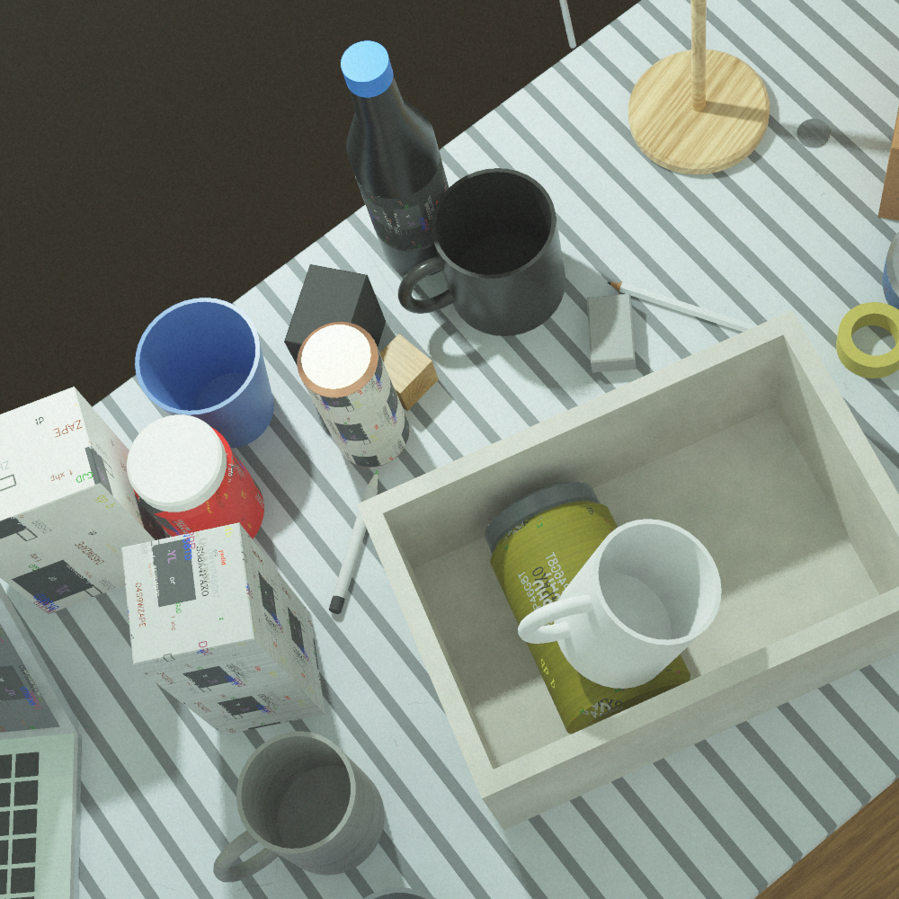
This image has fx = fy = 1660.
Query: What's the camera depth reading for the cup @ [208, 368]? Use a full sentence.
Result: The camera sees the cup @ [208, 368] at a depth of 47.2 in.
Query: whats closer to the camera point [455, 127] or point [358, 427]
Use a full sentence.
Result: Between point [455, 127] and point [358, 427], the one closer to the camera is point [358, 427].
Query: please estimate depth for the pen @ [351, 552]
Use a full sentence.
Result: The pen @ [351, 552] lies at roughly 45.0 in from the camera.
